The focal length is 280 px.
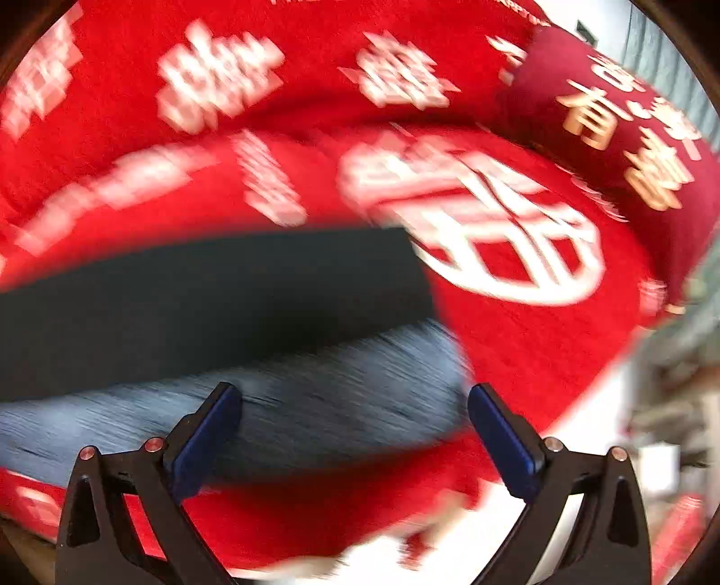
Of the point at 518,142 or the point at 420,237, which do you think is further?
the point at 518,142

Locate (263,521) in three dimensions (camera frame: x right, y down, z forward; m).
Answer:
(-0.045, 0.107, 0.103)

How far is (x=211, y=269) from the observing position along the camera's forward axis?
0.145 m

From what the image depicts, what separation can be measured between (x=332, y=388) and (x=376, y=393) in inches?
0.86

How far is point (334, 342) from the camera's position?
5.47 inches

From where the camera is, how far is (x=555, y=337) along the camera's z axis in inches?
7.12

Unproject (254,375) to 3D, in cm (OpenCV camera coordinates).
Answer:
(-4.7, 3.3, 12.4)

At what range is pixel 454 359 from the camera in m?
0.148

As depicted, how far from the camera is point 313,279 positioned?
153 millimetres

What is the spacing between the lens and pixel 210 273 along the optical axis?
0.474 feet

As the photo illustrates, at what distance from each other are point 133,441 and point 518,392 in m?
0.230

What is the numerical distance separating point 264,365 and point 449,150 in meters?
0.366

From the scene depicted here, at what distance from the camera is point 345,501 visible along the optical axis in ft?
0.377

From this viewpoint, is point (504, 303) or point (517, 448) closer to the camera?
point (517, 448)

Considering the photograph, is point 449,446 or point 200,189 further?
point 200,189

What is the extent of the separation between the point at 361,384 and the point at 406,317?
0.149 feet

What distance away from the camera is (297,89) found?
0.317 metres

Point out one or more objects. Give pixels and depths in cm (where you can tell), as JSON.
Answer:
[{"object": "blue-grey band", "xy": [314, 396]}, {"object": "red cover", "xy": [540, 341], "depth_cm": 17.8}, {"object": "darker red cushion", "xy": [630, 134]}, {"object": "pants", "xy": [202, 306], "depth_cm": 13.5}]
